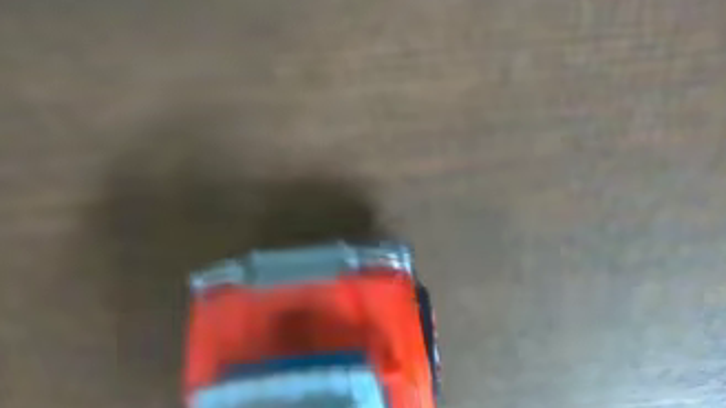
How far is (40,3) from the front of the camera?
20.4cm

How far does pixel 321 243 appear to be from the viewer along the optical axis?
0.669 feet

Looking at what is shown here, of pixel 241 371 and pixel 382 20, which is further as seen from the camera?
pixel 382 20

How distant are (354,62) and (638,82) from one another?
0.259 ft

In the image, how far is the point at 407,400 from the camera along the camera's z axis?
0.155 metres

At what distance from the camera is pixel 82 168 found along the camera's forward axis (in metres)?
0.206

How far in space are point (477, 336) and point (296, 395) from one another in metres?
0.079

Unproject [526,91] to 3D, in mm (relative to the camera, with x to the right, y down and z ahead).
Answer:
(45, -31, 199)

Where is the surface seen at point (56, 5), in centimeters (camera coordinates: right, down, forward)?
(-8.2, -5.3, 20.4)

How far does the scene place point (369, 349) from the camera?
0.510ft

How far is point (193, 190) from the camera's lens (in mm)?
205

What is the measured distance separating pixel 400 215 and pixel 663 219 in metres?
0.075

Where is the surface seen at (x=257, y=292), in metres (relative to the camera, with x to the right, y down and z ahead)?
(-0.024, 0.021, 0.167)

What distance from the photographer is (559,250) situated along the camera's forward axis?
0.201 m

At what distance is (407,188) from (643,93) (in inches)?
2.78

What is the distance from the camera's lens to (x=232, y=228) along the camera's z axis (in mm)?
205

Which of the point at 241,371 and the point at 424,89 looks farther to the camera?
the point at 424,89

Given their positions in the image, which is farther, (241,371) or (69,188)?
(69,188)

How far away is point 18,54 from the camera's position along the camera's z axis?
0.205 meters

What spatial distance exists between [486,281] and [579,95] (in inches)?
2.27

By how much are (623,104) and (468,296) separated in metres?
0.069
